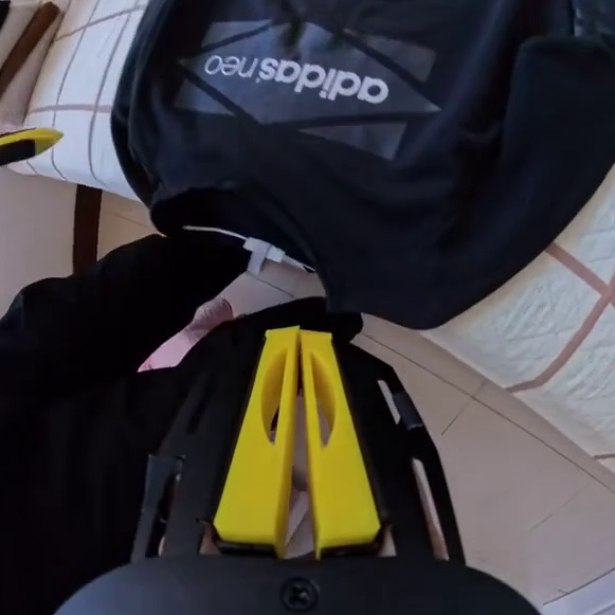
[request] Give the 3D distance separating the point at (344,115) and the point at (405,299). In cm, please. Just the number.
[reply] 13.3
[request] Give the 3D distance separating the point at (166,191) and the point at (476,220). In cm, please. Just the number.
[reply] 24.8
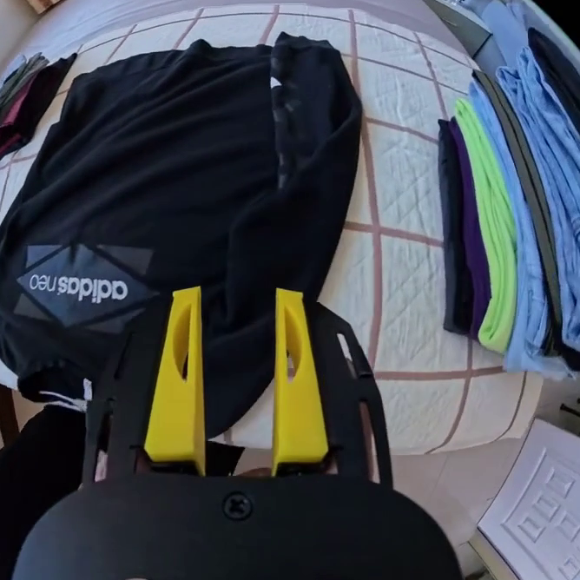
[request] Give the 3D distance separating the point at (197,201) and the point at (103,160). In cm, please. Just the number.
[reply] 11.9
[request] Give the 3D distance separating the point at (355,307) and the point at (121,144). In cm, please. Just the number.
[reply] 27.0
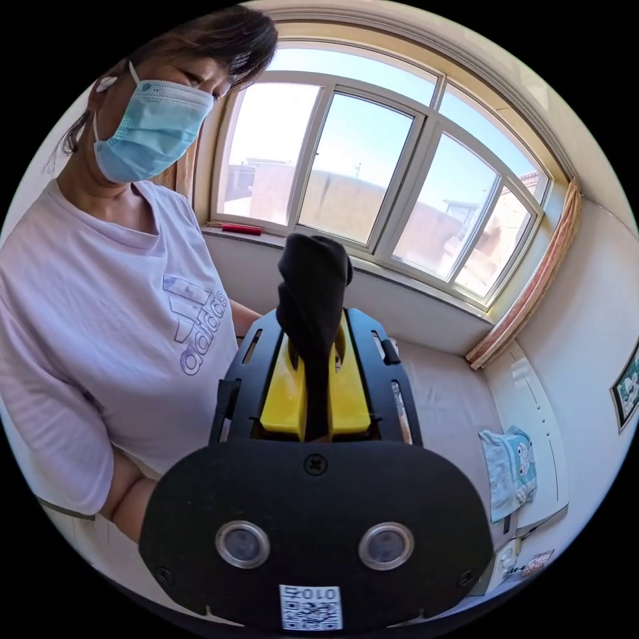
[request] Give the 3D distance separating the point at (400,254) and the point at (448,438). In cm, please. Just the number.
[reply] 153.6
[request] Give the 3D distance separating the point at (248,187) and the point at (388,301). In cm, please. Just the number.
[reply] 146.3
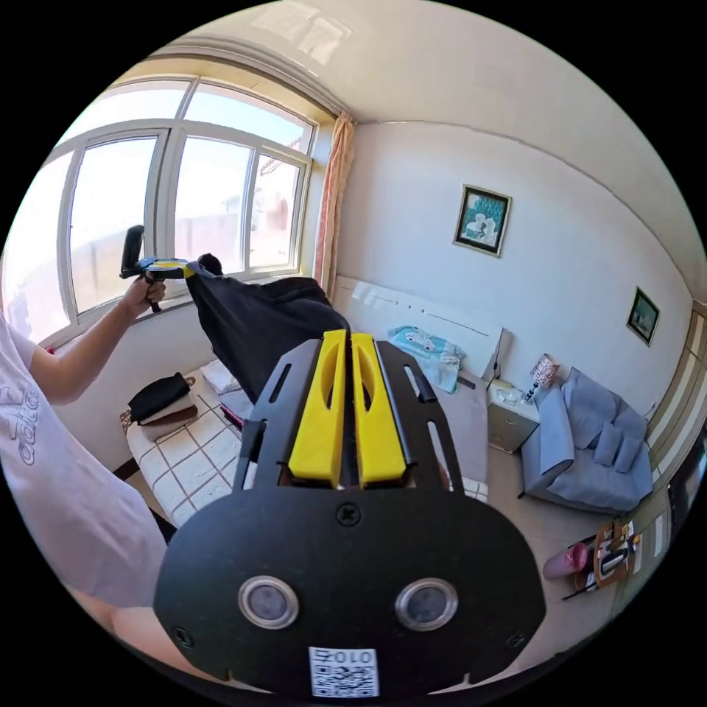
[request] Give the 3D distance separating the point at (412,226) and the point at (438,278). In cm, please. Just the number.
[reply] 58.9
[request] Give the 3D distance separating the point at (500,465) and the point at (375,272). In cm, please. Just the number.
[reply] 246.9
